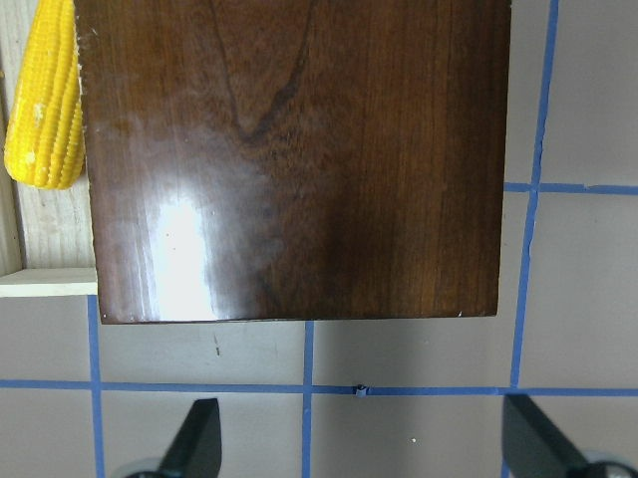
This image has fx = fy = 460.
The lateral correction needed for the yellow corn at pixel (45, 138) is to the left.
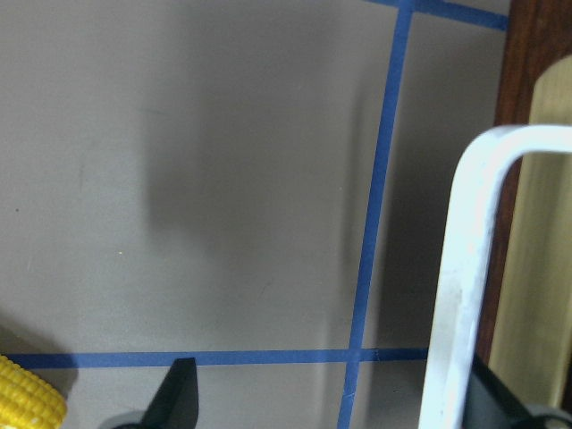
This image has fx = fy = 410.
The lateral correction needed for the yellow corn at pixel (30, 404) is to the left.
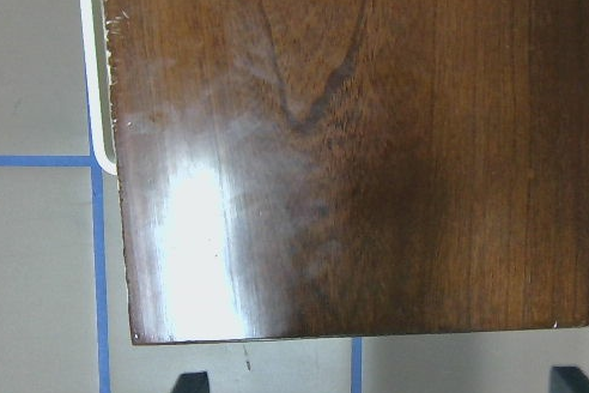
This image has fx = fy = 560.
The lateral correction needed for the white handle at pixel (102, 122) is to the left.
